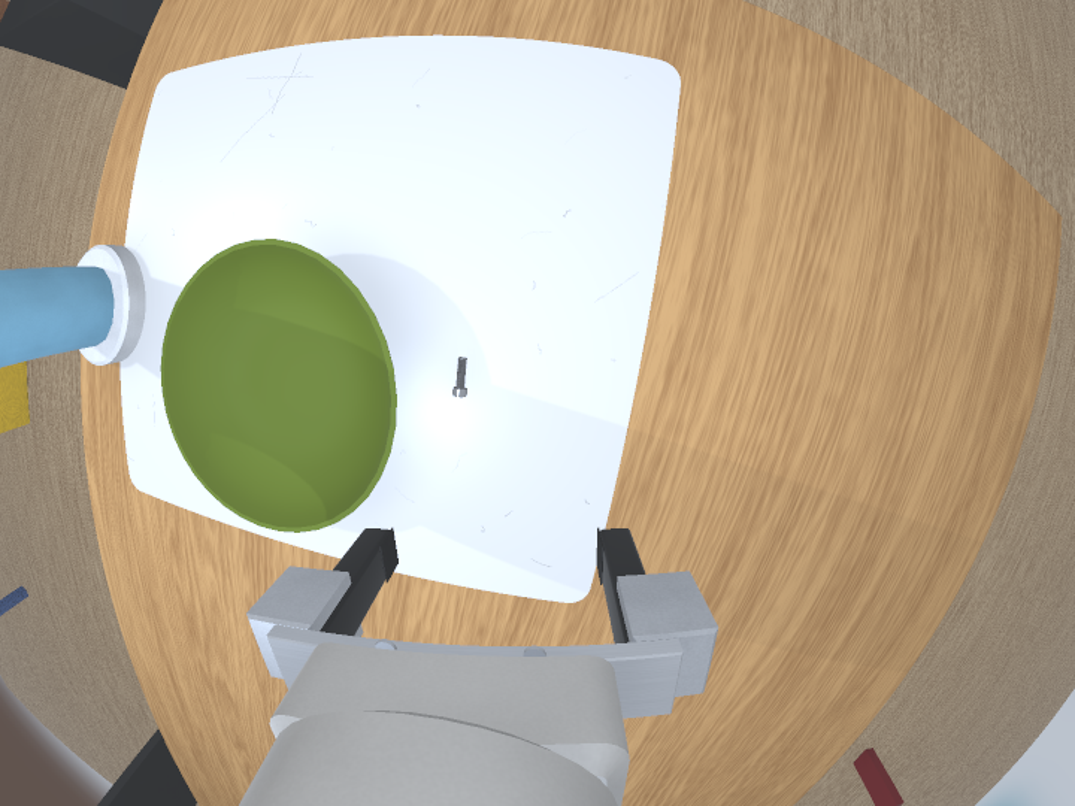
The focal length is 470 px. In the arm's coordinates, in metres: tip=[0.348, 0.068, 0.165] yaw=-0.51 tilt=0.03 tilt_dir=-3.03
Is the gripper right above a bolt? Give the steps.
Bolt: at (460, 379)
Going straight down, the gripper lands at: (515, 464)
Gap right in the picture ≈ -0.026 m
Gap up in the picture ≈ 0.048 m
Picture right, in the arm's axes = (cos(yaw), sin(yaw)) = (cos(-0.51), sin(-0.51)) = (0.873, -0.488)
Picture up, in the arm's axes = (-sin(yaw), cos(yaw)) = (0.488, 0.873)
Move = gap right × picture right + gap up × picture up = -0.026 × (0.873, -0.488) + 0.048 × (0.488, 0.873) = (0.001, 0.055) m
Target = tip + move = (0.348, 0.068) + (0.001, 0.055) = (0.349, 0.123) m
Length of the move = √(0.001² + 0.055²) = 0.055 m
Lined up (within 0.02 m)? 0.055 ≥ 0.02, so no
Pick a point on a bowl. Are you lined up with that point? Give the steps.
Bowl: at (279, 385)
Going straight down, the gripper lands at: (515, 464)
Gap right in the picture ≈ -0.140 m
Gap up in the picture ≈ 0.049 m
Picture right, in the arm's axes = (cos(yaw), sin(yaw)) = (cos(-0.51), sin(-0.51)) = (0.873, -0.488)
Picture up, in the arm's axes = (-sin(yaw), cos(yaw)) = (0.488, 0.873)
Move = gap right × picture right + gap up × picture up = -0.140 × (0.873, -0.488) + 0.049 × (0.488, 0.873) = (-0.098, 0.111) m
Target = tip + move = (0.348, 0.068) + (-0.098, 0.111) = (0.250, 0.179) m
Length of the move = √((-0.098)² + 0.111²) = 0.148 m
Lined up (within 0.02 m)? 0.148 ≥ 0.02, so no
